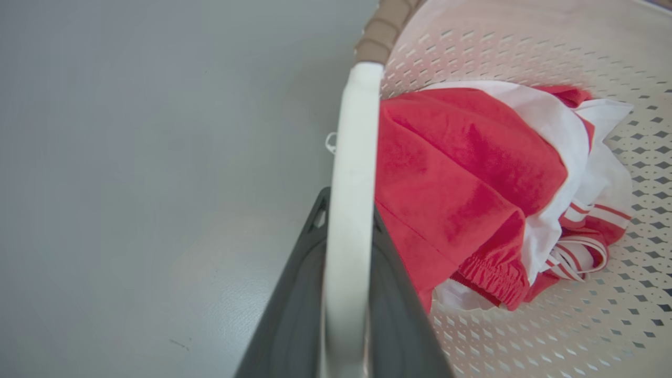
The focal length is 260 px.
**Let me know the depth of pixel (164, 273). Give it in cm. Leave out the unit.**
23.2

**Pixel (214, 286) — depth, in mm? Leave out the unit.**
237

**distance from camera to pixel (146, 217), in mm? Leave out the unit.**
226

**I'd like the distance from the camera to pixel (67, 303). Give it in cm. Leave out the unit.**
22.5

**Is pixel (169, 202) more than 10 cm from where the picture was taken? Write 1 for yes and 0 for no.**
1

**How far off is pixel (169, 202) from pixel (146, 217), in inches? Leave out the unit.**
1.0

